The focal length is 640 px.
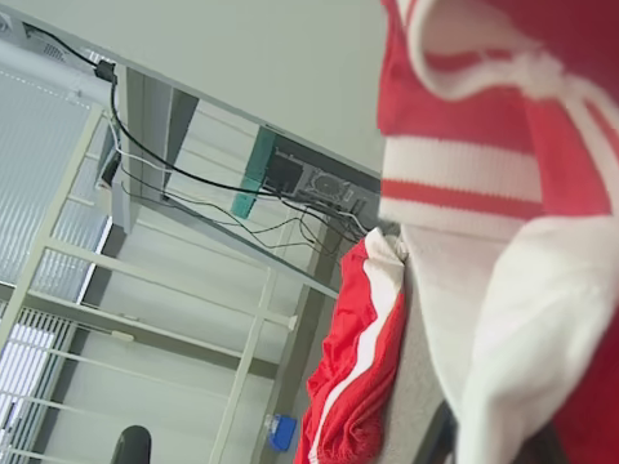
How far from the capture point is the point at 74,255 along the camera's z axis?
299.3 cm

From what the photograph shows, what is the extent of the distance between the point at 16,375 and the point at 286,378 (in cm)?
104.7

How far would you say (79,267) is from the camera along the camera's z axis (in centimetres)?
299.1

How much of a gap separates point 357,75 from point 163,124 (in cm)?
67.7

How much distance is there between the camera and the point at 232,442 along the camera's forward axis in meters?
2.918

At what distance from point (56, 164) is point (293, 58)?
2.232 metres

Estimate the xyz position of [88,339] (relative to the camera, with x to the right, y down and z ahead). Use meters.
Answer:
(-0.898, 0.463, 2.931)

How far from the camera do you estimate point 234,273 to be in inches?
125.47

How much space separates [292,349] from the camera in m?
3.085

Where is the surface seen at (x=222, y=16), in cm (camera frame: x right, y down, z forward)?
(-11.2, -29.7, 103.1)

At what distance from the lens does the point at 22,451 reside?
8.995ft

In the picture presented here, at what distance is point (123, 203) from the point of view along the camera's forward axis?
80.58 inches

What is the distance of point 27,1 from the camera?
3.806 ft

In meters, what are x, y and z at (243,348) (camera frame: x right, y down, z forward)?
(-0.305, 0.540, 3.073)

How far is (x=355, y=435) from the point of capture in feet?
1.377
